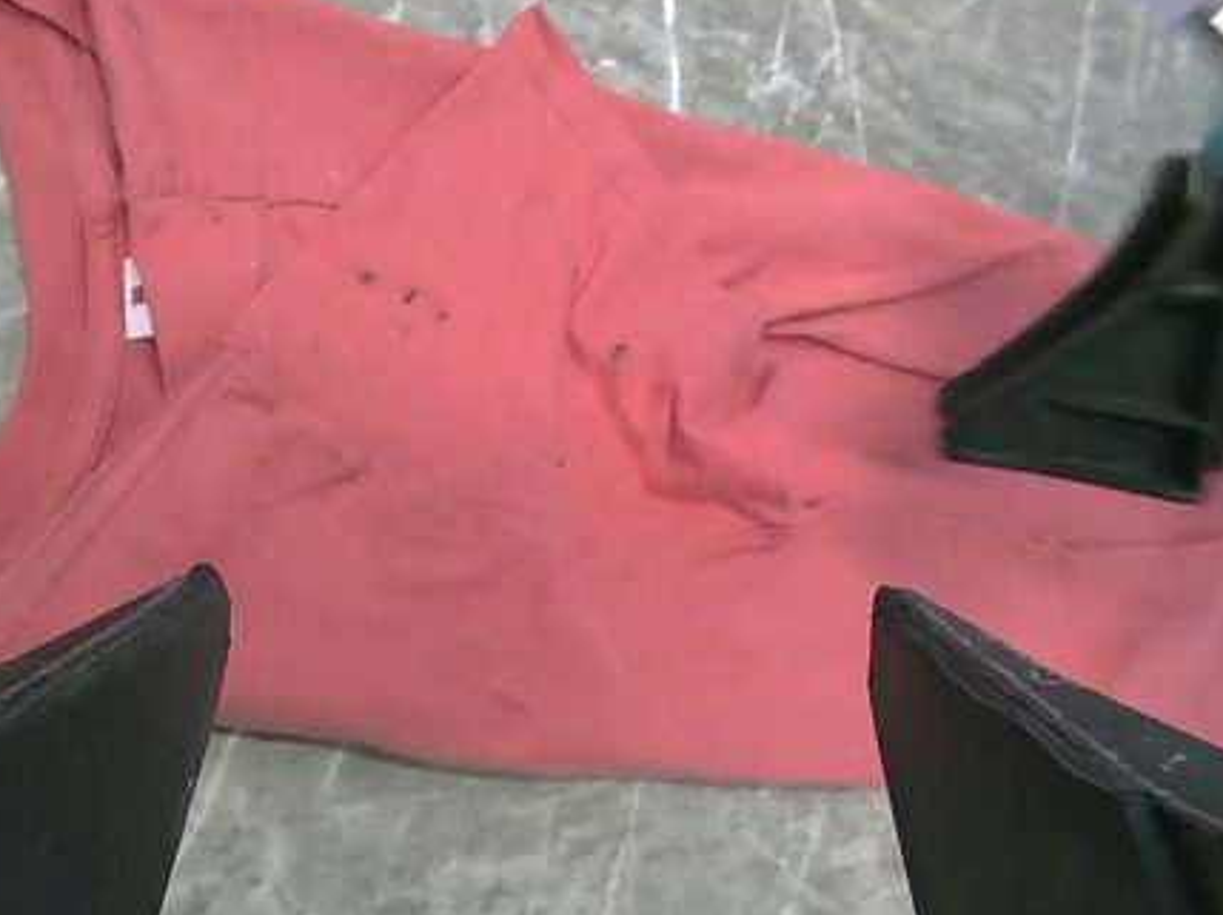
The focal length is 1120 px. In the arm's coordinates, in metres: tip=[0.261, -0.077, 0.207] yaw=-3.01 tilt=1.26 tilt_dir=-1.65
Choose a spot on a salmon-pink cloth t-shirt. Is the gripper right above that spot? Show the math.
Salmon-pink cloth t-shirt: at (525, 394)
Going straight down, the gripper lands at: (181, 717)
Offset right in the image ≈ 0.097 m
Offset up in the image ≈ 0.113 m
Image right, in the arm's axes = (cos(yaw), sin(yaw)) = (cos(-3.01), sin(-3.01)) = (-0.991, -0.131)
Image up, in the arm's axes = (-sin(yaw), cos(yaw)) = (0.131, -0.991)
Move = offset right × image right + offset up × image up = 0.097 × (-0.991, -0.131) + 0.113 × (0.131, -0.991) = (-0.081, -0.125) m
New position = tip + move = (0.261, -0.077) + (-0.081, -0.125) = (0.180, -0.202) m
Distance to move = √((-0.081)² + (-0.125)²) = 0.149 m
Lined up (within 0.02 m)? 0.149 ≥ 0.02, so no
